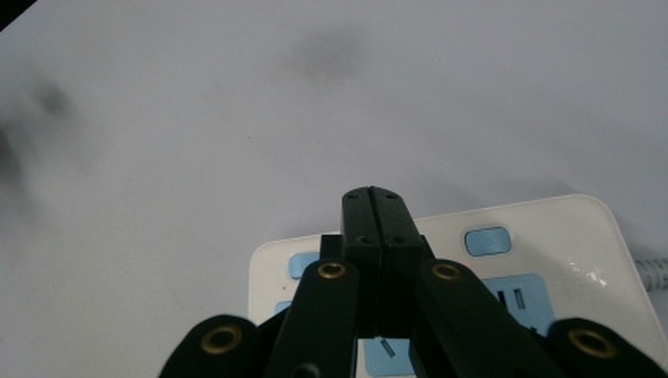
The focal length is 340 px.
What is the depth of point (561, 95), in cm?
19.0
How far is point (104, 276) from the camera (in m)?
0.240
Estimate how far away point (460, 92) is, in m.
0.209
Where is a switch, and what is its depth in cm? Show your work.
Position in the image: (487, 240)
Endpoints: (465, 244), (510, 238)
Apparent size = sqrt((510 - 465)^2 + (244 - 238)^2) = 45 px
Real size ≈ 1.9 cm
Depth = focal length * real size / apparent size = 340 * 1.9 / 45 = 14.4 cm
